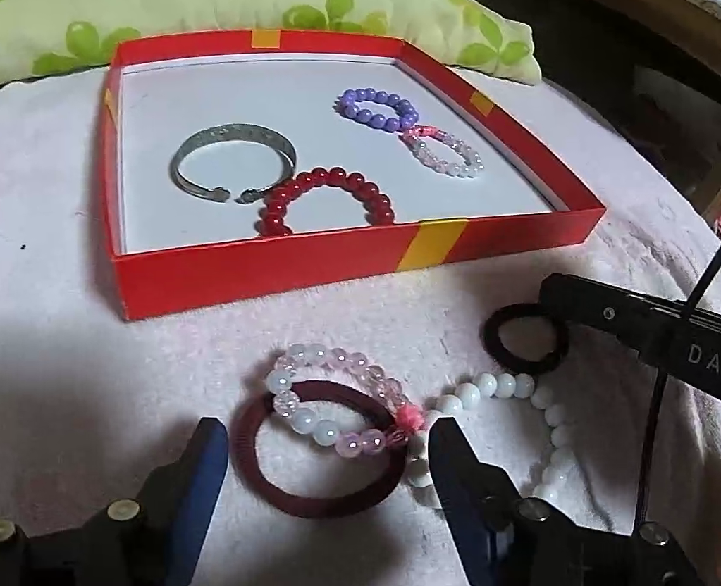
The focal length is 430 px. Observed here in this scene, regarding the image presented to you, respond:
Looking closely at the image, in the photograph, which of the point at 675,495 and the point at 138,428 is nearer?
the point at 138,428

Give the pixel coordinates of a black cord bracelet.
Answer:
[523,341]

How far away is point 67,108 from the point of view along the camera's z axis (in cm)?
23.8

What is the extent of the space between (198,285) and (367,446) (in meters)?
0.080

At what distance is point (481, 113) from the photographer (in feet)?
1.033

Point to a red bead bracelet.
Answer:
(325, 200)

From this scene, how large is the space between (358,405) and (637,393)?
0.147 m

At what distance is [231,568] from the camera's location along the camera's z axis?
0.101 m

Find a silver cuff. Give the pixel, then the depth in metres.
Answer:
[234, 165], 0.213 metres

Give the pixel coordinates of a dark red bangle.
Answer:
(318, 453)

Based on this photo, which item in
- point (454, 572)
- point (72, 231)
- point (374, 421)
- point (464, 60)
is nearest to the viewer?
point (454, 572)

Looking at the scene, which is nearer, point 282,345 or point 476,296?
point 282,345

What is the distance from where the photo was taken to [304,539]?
0.112 m

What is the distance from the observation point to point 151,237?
6.62 inches

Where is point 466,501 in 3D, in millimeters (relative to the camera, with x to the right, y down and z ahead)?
(24, 44, 83)

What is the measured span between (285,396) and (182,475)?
0.182ft

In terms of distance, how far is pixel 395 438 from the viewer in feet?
0.452

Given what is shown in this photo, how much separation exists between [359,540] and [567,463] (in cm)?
9.0

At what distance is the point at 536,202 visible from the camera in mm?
269

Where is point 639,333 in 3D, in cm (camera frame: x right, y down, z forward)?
(10.8, 1.4, 14.1)

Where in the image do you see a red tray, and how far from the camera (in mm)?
(255, 274), 152 mm

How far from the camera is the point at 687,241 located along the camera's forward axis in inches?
13.60

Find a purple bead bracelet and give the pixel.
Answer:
(375, 108)
